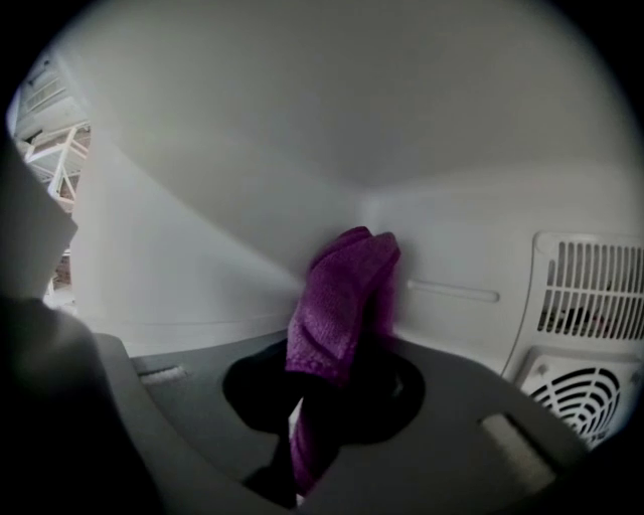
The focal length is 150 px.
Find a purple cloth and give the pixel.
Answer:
(343, 293)

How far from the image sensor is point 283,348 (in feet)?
0.238
